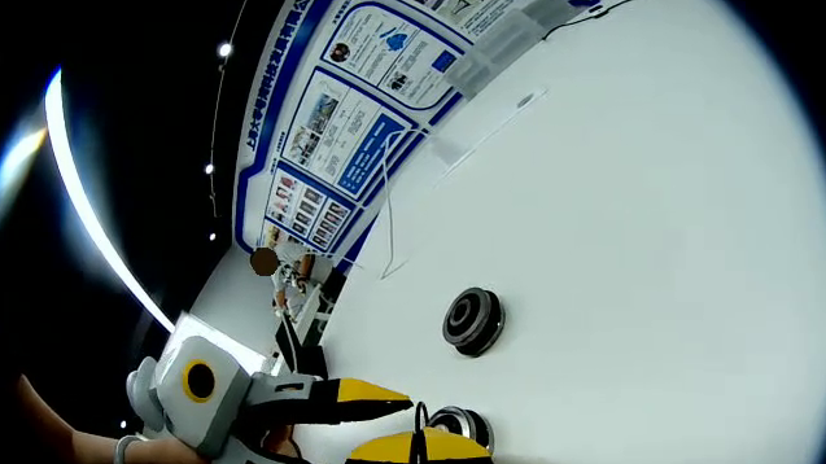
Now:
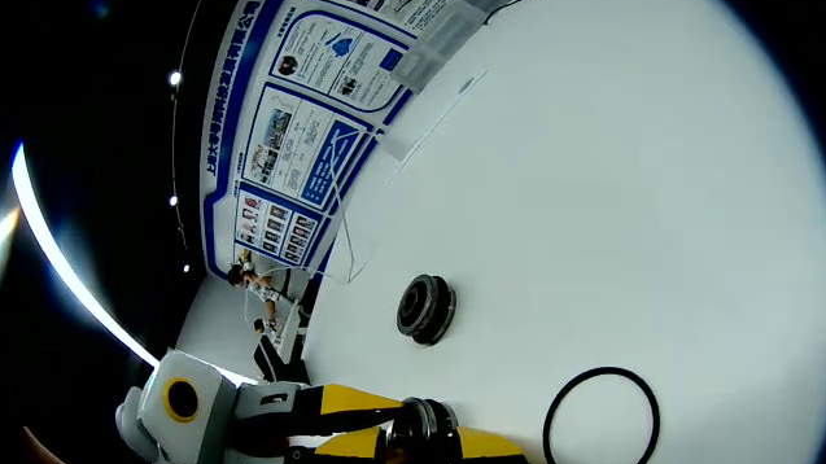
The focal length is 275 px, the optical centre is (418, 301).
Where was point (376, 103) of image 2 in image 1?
[425, 101]
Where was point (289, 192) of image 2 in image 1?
[326, 177]
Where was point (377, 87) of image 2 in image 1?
[428, 86]
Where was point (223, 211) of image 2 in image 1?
[257, 187]
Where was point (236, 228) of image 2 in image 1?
[268, 205]
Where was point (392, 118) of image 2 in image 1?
[438, 119]
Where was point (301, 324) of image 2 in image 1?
[320, 309]
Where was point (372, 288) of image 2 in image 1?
[411, 288]
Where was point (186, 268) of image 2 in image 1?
[212, 236]
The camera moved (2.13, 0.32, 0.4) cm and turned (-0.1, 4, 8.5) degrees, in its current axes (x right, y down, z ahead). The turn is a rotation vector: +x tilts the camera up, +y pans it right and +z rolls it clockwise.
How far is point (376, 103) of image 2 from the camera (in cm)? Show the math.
In image 1: (425, 101)
Lens distortion: too large to triangulate
Estimated depth ≈ 170.7 cm
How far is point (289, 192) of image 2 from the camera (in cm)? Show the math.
In image 1: (326, 177)
Lens distortion: too large to triangulate
Estimated depth ≈ 245.7 cm
